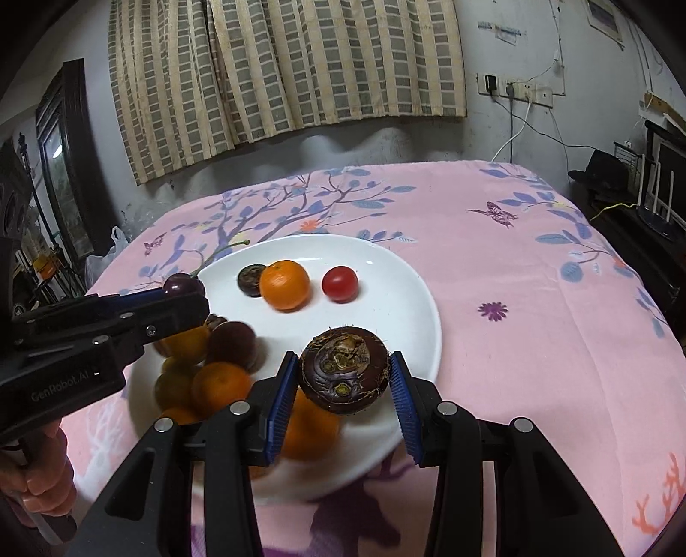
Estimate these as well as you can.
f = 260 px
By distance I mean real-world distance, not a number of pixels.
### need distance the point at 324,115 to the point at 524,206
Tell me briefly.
About 69.4 centimetres, straight-line.

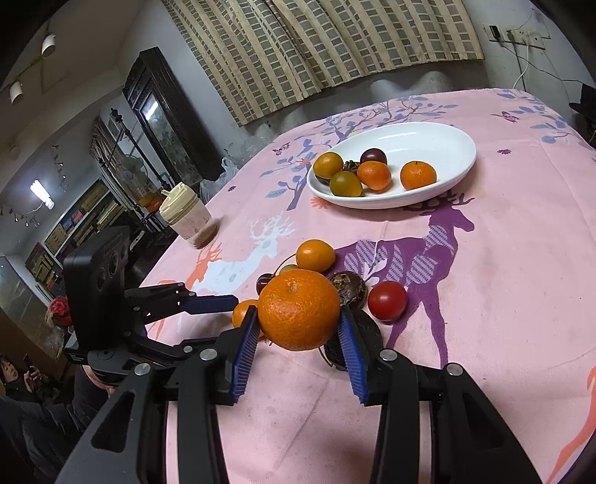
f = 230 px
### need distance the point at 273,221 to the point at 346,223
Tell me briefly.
About 13.5 centimetres, straight-line.

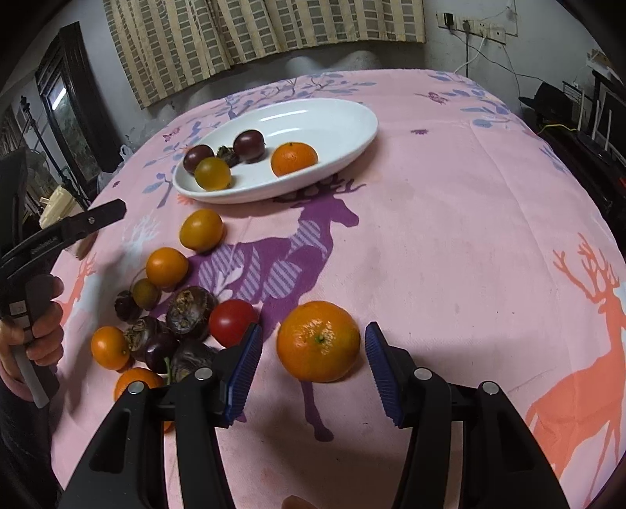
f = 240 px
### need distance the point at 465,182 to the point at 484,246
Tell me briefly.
About 7.7 centimetres, straight-line.

